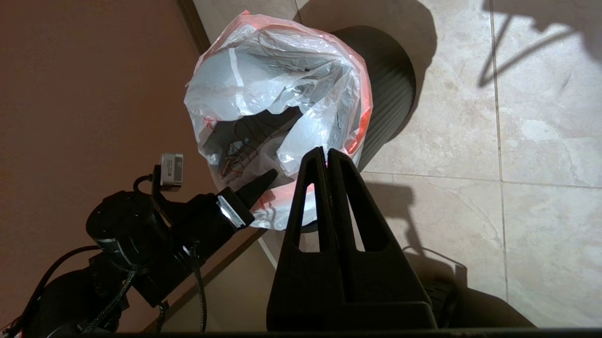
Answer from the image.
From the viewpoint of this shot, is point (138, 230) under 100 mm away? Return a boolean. False
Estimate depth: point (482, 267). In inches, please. Looking through the camera, point (482, 267) is about 23.2 in away.
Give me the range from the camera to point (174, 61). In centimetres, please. Relative to the camera, point (174, 61) sits at a depth of 71.0 cm.
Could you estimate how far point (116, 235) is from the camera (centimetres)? From the lens, point (116, 235) is about 27.0 cm away.
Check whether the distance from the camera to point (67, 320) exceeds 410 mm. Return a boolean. False
